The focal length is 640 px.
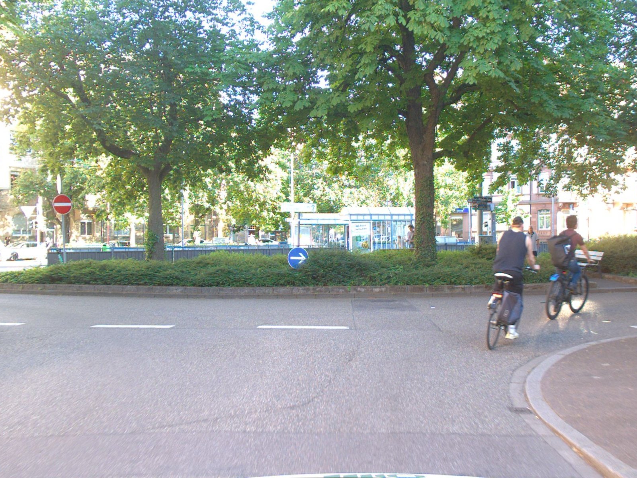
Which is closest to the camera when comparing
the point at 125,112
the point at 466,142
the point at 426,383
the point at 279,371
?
the point at 426,383

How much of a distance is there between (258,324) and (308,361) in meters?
3.53

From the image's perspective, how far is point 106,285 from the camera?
19.4m

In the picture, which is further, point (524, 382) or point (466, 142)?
point (466, 142)

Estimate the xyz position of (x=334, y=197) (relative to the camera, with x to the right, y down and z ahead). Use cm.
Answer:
(134, -329, 5319)

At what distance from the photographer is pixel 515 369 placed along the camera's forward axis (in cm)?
727

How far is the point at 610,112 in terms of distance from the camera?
68.4ft

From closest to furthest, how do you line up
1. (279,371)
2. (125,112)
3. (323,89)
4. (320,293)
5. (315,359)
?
(279,371)
(315,359)
(320,293)
(323,89)
(125,112)

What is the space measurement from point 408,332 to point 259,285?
839 cm

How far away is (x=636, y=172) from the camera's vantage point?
90.3 feet

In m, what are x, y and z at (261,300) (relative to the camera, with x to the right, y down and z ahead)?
(-1.40, 1.45, 15.87)

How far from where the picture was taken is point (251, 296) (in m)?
17.3

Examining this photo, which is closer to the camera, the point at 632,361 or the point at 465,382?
the point at 465,382

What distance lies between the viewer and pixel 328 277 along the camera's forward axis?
17.4m

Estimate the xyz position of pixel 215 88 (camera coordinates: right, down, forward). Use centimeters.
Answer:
(-293, -408, 1834)

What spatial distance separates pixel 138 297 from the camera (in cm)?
1803

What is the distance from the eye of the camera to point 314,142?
78.5 feet

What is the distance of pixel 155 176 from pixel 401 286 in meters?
9.11

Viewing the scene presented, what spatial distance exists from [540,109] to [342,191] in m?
32.4

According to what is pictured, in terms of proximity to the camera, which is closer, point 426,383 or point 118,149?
point 426,383

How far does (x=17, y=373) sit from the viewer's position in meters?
7.84

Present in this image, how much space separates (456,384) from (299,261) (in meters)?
11.7

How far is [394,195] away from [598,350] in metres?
51.4
